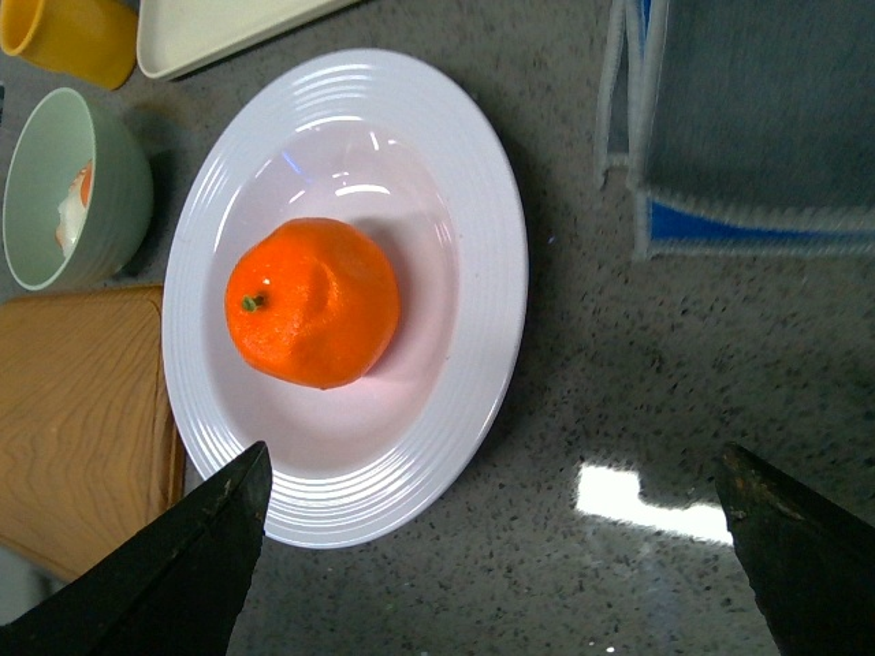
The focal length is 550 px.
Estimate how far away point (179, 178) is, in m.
0.372
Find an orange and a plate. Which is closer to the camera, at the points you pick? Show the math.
Orange: at (311, 294), depth ≈ 20.8 cm
Plate: at (365, 140), depth ≈ 24.7 cm
Compare the depths: 20.8 < 24.7
Answer: orange
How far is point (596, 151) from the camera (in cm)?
21.0
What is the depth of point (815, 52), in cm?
16.3
